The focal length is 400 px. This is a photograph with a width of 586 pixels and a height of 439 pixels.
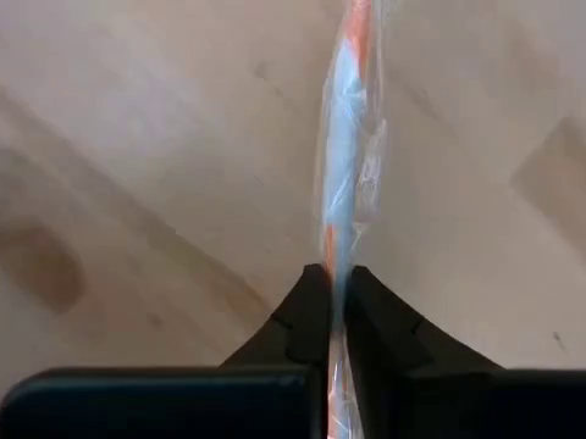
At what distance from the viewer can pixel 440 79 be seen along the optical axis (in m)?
0.131

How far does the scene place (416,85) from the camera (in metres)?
0.130

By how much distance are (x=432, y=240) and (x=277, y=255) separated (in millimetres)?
53

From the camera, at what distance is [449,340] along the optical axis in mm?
65

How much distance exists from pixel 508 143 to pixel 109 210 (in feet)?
0.434

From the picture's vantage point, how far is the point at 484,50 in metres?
0.133

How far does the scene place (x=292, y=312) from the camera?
7.6 centimetres

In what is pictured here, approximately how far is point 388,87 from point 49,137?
4.11 inches

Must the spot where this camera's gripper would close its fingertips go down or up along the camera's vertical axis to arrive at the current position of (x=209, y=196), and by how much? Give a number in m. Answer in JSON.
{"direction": "up", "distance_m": 0.027}

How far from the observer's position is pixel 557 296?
0.455 feet

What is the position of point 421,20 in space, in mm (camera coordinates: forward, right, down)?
(130, 43, -67)

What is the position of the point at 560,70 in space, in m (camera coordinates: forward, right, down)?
(0.137, 0.096, -0.054)

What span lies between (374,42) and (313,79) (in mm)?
24

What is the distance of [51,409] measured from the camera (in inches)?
1.40

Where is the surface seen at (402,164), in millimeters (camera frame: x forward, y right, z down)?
(130, 36, -18)

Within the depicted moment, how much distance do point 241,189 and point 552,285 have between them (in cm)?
11.5

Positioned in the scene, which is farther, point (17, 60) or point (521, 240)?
point (521, 240)

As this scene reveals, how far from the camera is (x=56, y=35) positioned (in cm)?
11.5

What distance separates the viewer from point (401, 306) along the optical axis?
7.9cm

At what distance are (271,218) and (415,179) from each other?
0.163 ft

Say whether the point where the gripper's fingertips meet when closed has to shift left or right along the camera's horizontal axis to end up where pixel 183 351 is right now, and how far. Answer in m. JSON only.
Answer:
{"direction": "left", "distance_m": 0.047}

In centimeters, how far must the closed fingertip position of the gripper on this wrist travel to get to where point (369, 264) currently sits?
2.4

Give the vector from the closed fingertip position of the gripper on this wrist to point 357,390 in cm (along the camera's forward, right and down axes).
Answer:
(-2.2, 0.1, 1.8)
